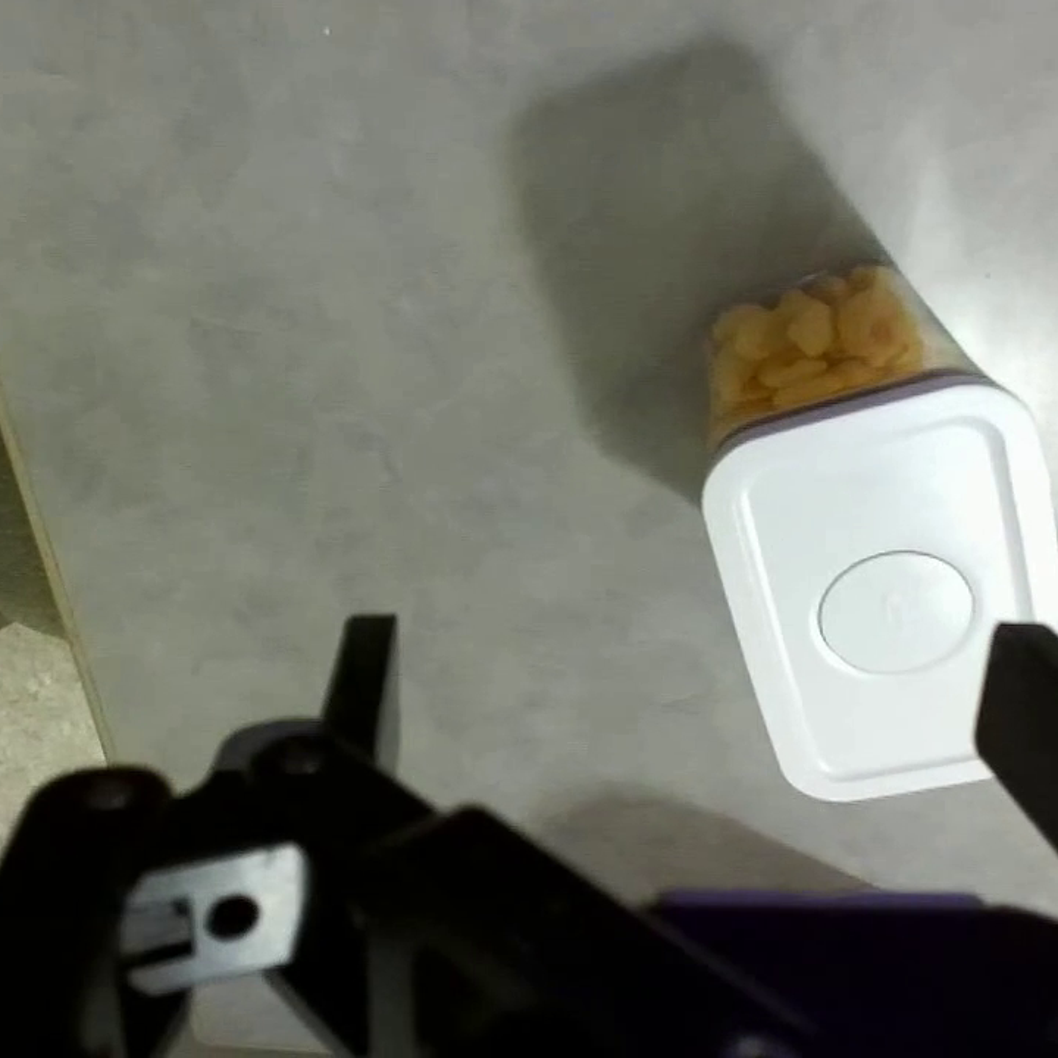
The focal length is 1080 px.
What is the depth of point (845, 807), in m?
0.636
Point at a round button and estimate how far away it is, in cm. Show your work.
Pixel: (898, 600)
Endpoints: (819, 612), (972, 612)
Apparent size = 972 - 819 = 153 px
Real size ~ 5.1 cm
Depth = focal length * real size / apparent size = 1080 * 5.1 / 153 = 36.0 cm
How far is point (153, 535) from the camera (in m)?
0.604
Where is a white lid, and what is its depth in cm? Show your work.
Pixel: (879, 497)
Endpoints: (738, 637), (1057, 551)
Apparent size = sqrt((1057 - 738)**2 + (637 - 551)**2) = 330 px
Real size ~ 10.7 cm
Depth = focal length * real size / apparent size = 1080 * 10.7 / 330 = 35.0 cm
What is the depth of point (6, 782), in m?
1.661
